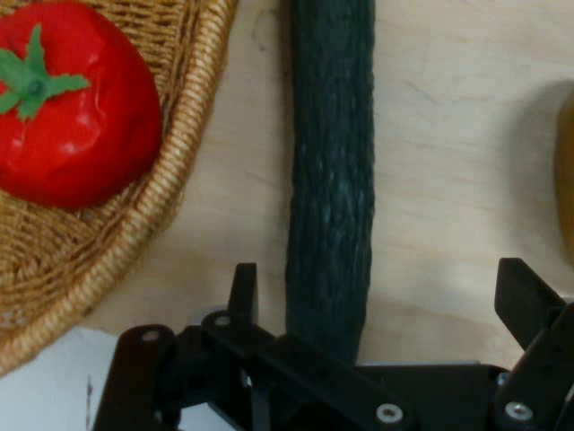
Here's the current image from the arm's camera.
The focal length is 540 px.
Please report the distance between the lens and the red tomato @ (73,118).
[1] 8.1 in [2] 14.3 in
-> [1] 8.1 in
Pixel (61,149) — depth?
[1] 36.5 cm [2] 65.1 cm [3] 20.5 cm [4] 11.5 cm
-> [3] 20.5 cm
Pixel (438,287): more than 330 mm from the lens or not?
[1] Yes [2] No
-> [2] No
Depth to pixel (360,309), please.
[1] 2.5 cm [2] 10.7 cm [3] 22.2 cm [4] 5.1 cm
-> [3] 22.2 cm
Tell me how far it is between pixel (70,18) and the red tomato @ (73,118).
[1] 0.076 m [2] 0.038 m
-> [2] 0.038 m
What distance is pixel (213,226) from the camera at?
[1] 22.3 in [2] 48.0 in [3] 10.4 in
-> [3] 10.4 in
